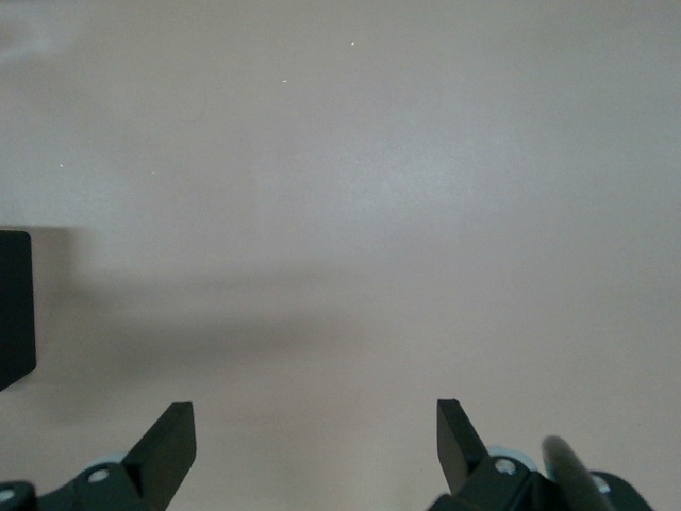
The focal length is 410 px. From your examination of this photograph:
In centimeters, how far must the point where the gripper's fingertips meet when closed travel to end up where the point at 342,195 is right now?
49.0

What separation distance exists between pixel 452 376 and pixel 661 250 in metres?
0.377

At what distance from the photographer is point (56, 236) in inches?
25.13

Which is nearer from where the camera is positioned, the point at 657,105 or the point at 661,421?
the point at 657,105

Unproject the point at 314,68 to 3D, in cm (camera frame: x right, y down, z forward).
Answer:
(-4.3, -28.1, 61.2)

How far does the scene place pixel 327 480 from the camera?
0.671 meters

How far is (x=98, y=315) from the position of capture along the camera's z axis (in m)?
0.649

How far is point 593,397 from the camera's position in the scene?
0.655 metres

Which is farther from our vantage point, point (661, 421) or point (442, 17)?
point (661, 421)

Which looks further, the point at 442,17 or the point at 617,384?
the point at 617,384

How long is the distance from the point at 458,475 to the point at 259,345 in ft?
1.821

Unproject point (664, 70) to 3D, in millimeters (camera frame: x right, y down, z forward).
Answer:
(477, -277, 607)

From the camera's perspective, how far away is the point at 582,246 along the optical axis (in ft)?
2.076

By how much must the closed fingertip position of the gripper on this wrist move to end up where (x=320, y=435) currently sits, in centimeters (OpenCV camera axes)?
(-2.5, 23.0, 50.1)

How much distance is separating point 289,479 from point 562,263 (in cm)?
55.7

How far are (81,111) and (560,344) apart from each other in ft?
2.706

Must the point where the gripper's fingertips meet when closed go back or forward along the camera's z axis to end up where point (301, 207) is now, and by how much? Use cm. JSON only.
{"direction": "forward", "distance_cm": 46.7}

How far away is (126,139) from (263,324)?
1.154 ft

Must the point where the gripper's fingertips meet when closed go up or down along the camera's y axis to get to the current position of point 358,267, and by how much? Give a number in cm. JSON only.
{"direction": "up", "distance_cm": 4.3}

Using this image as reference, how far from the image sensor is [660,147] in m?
0.617

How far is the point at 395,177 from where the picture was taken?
62.6 centimetres

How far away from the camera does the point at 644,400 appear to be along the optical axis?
0.654 metres

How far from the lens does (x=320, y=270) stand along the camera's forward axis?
640 millimetres

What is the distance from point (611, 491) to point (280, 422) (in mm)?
631

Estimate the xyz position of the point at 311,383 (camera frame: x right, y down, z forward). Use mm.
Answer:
(-51, 202, 656)
